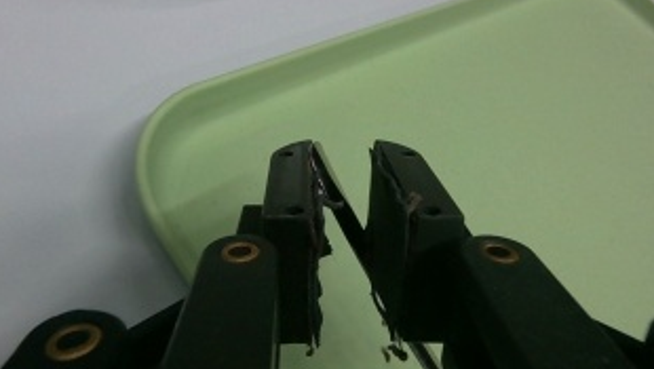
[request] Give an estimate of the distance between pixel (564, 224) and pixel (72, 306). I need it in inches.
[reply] Roughly 7.0 inches.
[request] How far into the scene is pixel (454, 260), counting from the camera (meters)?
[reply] I'd estimate 0.076 meters.
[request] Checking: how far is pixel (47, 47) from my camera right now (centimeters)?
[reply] I'd say 14.4 centimeters.
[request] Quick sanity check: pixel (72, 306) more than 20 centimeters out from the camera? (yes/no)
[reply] No.
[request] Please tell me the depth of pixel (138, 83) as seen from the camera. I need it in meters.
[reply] Somewhere near 0.150 meters.
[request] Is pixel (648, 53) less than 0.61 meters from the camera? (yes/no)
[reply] Yes.
